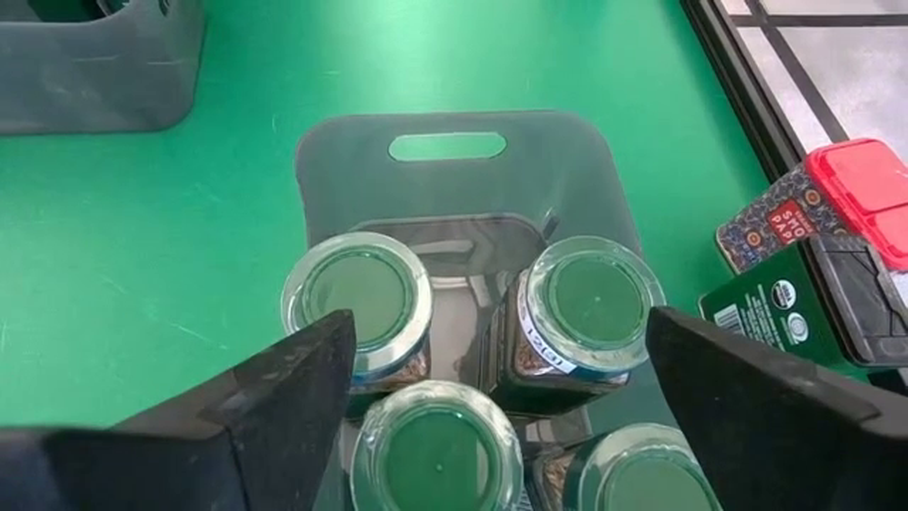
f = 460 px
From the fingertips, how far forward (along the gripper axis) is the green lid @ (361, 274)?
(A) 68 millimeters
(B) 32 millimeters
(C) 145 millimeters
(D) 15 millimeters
B
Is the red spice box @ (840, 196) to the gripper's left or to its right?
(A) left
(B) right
B
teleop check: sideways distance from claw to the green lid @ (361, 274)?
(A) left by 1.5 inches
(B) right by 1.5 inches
A
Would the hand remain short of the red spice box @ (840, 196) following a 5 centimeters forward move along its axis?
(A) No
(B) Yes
B
